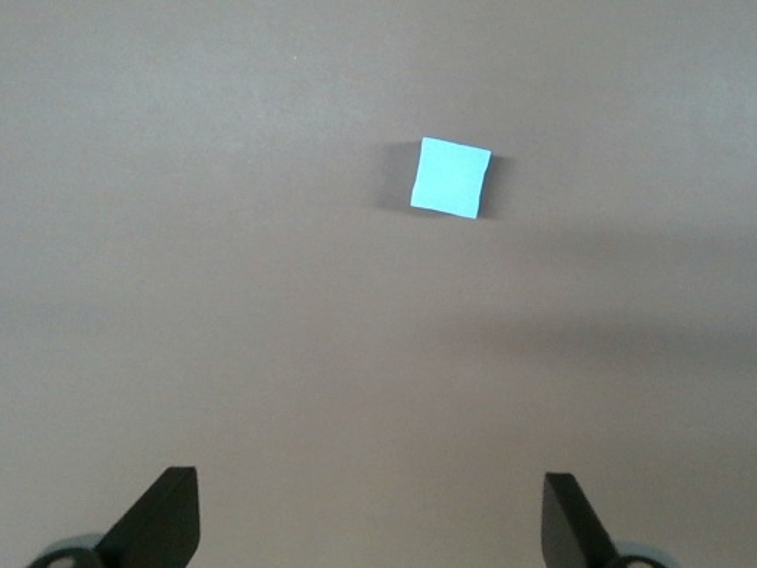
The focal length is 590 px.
the small sky-blue matte cube span across = 0.058 meters.
depth of the small sky-blue matte cube = 0.509 meters.
